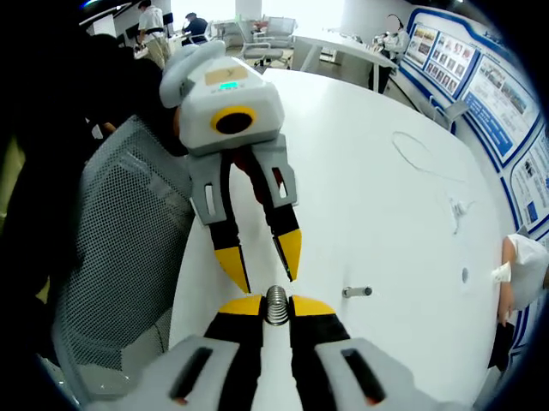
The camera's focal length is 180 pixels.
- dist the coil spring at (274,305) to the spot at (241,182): 8.6in.
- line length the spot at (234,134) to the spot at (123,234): 7.4in.
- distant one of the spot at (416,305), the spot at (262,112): The spot at (416,305).
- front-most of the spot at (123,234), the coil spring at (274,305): The coil spring at (274,305).
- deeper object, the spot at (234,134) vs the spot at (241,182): The spot at (241,182).
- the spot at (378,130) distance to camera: 15.6in.
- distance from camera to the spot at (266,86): 3.5in.
